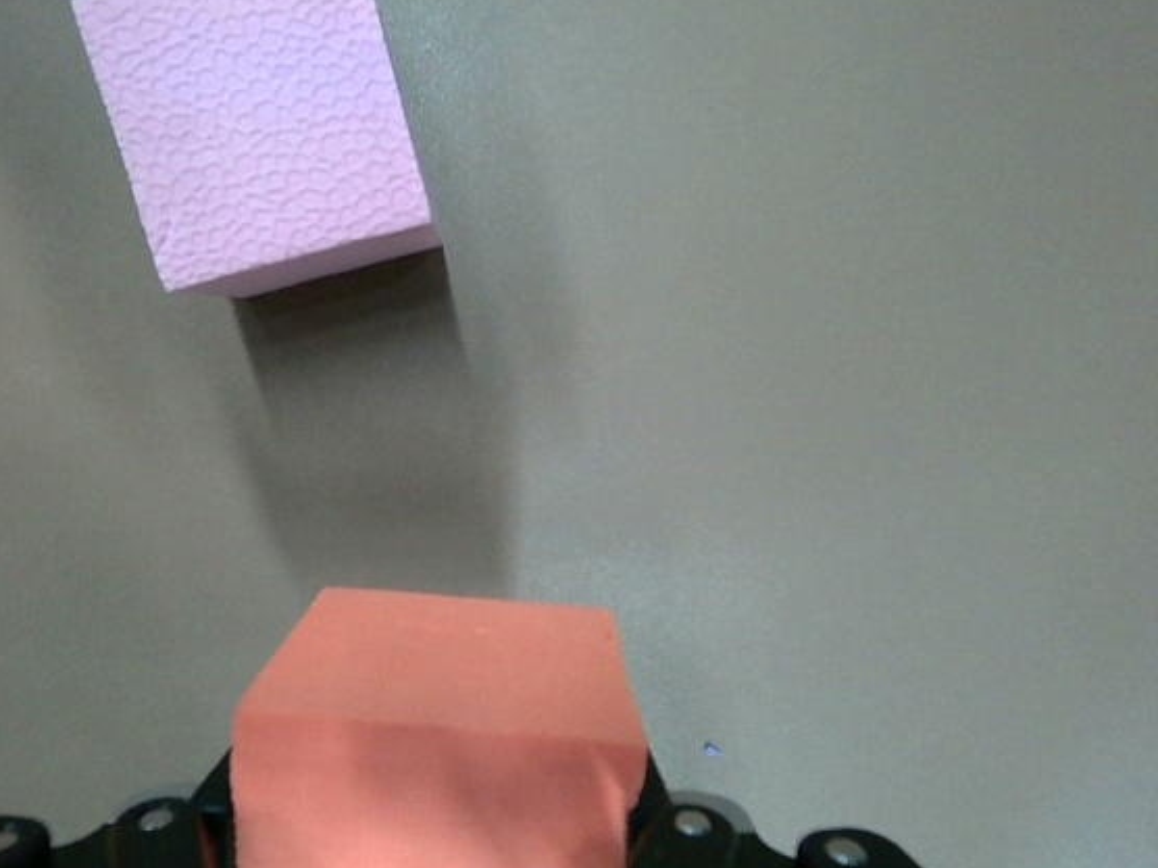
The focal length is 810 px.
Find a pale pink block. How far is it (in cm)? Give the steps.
Position in the image: (250, 121)
Edge pixels: (121, 157), (396, 84)
Span in the image = sqrt((396 - 121)**2 + (157 - 84)**2) = 285 px
Real span ~ 5.9 cm
Depth = focal length * real span / span in the image = 810 * 5.9 / 285 = 16.8 cm
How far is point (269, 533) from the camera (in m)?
0.24
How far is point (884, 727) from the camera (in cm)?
26.5
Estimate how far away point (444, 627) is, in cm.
15.5
